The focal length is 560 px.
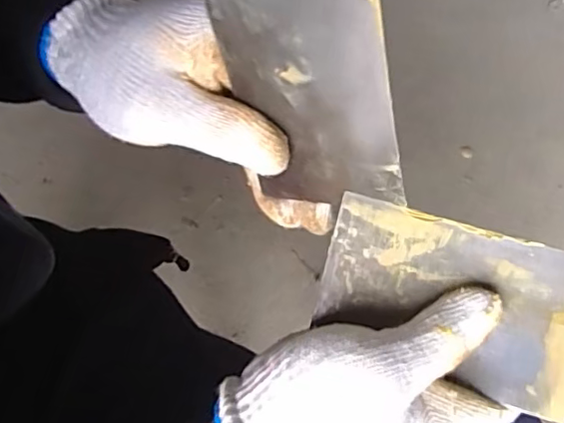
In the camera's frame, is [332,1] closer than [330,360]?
Yes

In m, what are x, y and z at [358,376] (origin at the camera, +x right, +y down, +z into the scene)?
(0.031, 0.064, 0.219)

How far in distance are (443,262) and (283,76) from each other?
109 mm

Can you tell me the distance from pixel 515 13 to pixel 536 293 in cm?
142.0

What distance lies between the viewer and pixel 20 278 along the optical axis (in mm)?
317

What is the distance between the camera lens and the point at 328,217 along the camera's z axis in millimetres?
273

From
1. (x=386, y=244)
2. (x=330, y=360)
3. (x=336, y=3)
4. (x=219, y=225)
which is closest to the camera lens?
(x=336, y=3)

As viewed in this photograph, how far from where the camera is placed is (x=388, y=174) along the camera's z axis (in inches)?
9.49

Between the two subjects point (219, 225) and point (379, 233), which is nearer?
point (379, 233)

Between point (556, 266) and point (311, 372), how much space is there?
117 mm

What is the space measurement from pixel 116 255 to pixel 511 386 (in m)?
0.373

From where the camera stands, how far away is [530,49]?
135.4cm

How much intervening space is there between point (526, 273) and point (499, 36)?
1.348 meters

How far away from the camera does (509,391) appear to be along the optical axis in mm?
235

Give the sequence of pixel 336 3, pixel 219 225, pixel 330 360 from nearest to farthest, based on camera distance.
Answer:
pixel 336 3 → pixel 330 360 → pixel 219 225

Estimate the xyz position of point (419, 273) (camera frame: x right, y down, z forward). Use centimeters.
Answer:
(6.4, 2.9, 25.2)

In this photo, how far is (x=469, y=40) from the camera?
133.5cm

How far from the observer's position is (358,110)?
22.6 cm

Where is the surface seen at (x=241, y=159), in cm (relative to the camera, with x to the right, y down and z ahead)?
(-1.6, -2.3, 25.4)

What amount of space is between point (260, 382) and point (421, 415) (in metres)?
0.068

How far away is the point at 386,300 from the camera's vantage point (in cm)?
25.6

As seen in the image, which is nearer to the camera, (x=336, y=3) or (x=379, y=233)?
(x=336, y=3)

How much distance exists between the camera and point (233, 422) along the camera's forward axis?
23.9 centimetres
